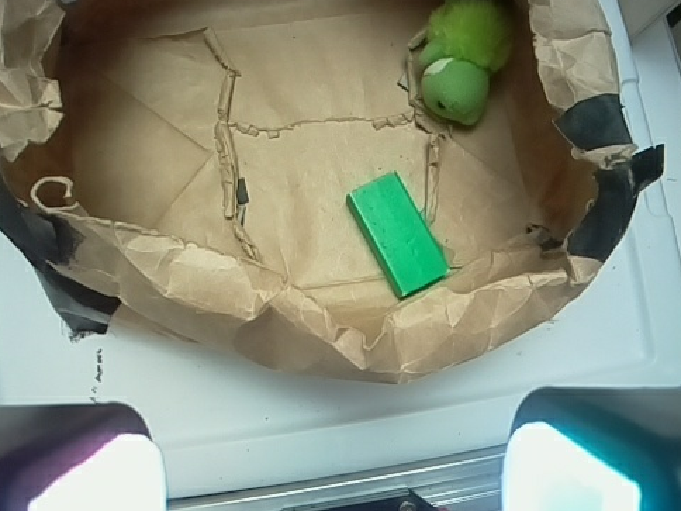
- Quick one: depth of the spot at (650, 200) (cm)? Number only.
= 26.9
- Quick one: depth of the spot at (436, 318) (cm)? Number only.
= 14.0
- Quick one: depth of the spot at (269, 425) (cm)? Number only.
= 23.5
